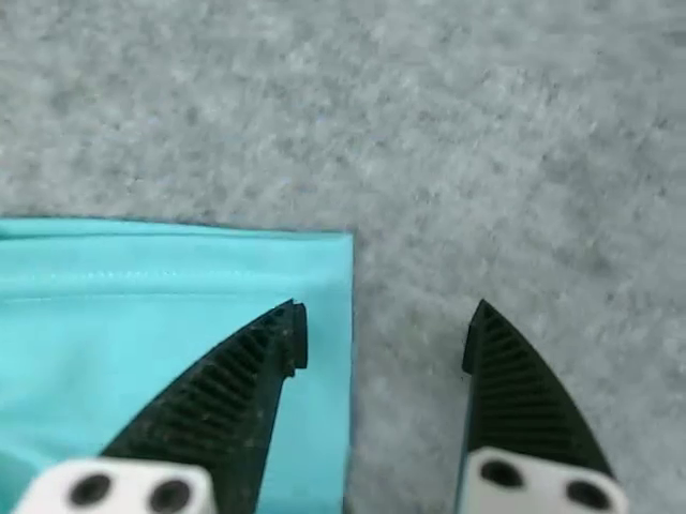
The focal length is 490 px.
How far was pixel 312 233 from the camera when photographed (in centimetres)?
13.9

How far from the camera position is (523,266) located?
15.0 centimetres

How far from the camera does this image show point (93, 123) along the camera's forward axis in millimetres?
127

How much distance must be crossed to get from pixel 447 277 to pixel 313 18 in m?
0.08

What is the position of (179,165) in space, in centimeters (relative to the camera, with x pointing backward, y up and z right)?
(-13.1, 2.3, -4.2)

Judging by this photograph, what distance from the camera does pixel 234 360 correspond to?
10.4 centimetres

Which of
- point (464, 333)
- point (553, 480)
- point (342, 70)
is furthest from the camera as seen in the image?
point (464, 333)

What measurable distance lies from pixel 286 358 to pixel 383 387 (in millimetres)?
48

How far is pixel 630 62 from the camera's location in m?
0.14

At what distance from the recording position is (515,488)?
7.3 cm

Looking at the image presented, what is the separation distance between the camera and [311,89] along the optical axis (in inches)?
5.15

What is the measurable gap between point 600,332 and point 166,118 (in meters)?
0.15

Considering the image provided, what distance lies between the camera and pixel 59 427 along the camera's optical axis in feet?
0.44

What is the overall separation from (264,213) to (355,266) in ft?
0.10

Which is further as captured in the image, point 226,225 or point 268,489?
point 268,489

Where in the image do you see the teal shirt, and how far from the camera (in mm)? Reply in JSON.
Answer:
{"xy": [139, 300], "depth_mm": 133}

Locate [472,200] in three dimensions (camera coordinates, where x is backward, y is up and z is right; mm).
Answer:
(-143, 14, 40)

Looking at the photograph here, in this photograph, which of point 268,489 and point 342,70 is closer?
point 342,70
